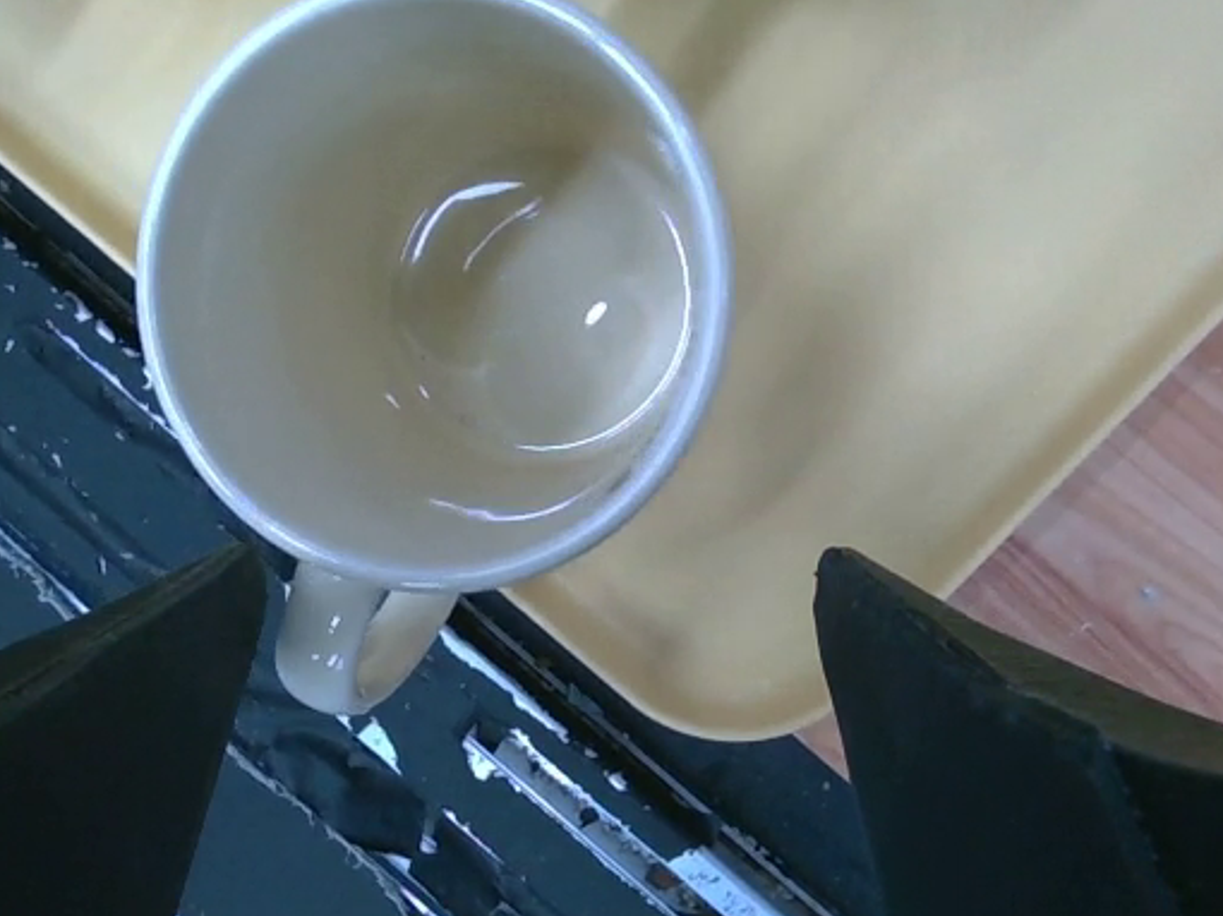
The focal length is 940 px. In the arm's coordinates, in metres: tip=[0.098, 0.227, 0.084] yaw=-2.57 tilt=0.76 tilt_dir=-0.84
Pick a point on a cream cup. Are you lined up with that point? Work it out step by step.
Cream cup: pixel (435, 279)
Going straight down, the gripper lands at: (535, 574)
Error right in the picture ~ -0.034 m
Error up in the picture ~ 0.050 m
Picture right, in the arm's axes = (cos(yaw), sin(yaw)) = (cos(-2.57), sin(-2.57)) = (-0.841, -0.541)
Picture up, in the arm's axes = (-sin(yaw), cos(yaw)) = (0.541, -0.841)
Move = error right * picture right + error up * picture up = -0.034 * (-0.841, -0.541) + 0.050 * (0.541, -0.841) = (0.056, -0.024) m
Goal = tip + move = (0.098, 0.227) + (0.056, -0.024) = (0.154, 0.203) m
Length of the move = sqrt(0.056**2 + (-0.024)**2) = 0.061 m
Lined up (within 0.02 m)? 0.061 >= 0.02, so no
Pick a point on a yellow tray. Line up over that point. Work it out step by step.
Yellow tray: pixel (967, 171)
Going straight down, the gripper lands at: (535, 574)
Error right in the picture ~ 0.079 m
Error up in the picture ~ 0.073 m
Picture right, in the arm's axes = (cos(yaw), sin(yaw)) = (cos(-2.57), sin(-2.57)) = (-0.841, -0.541)
Picture up, in the arm's axes = (-sin(yaw), cos(yaw)) = (0.541, -0.841)
Move = error right * picture right + error up * picture up = 0.079 * (-0.841, -0.541) + 0.073 * (0.541, -0.841) = (-0.027, -0.104) m
Goal = tip + move = (0.098, 0.227) + (-0.027, -0.104) = (0.071, 0.123) m
Length of the move = sqrt((-0.027)**2 + (-0.104)**2) = 0.107 m
Lined up to begin with (within 0.02 m)? 0.107 >= 0.02, so no
